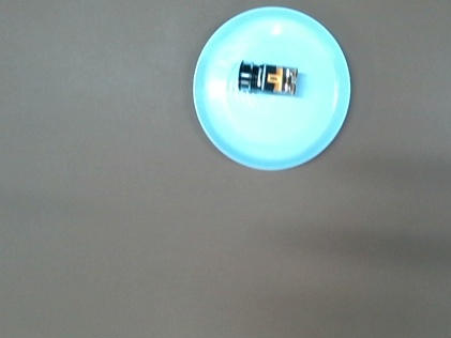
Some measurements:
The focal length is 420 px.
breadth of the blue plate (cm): 18.6
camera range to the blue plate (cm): 51.2
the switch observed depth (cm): 46.8
